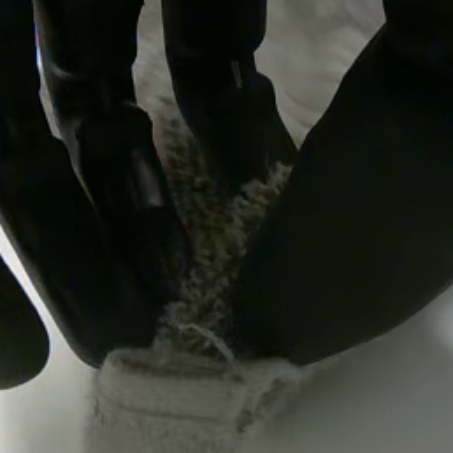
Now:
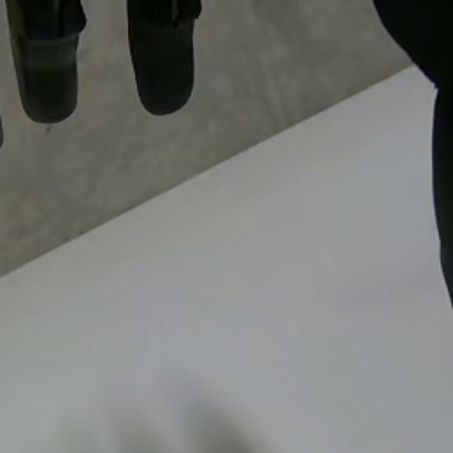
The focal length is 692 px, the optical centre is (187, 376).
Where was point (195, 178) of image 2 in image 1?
out of view
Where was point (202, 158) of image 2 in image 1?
out of view
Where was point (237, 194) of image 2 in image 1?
out of view
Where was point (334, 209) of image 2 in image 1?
out of view
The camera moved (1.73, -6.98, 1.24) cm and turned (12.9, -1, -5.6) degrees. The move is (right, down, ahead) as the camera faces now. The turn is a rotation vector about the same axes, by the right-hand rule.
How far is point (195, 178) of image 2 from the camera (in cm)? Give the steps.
Match in image 1: out of view, so can't triangulate
Depth ~ 67.1 cm
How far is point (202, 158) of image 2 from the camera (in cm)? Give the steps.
Match in image 1: out of view, so can't triangulate
Depth ~ 67.6 cm
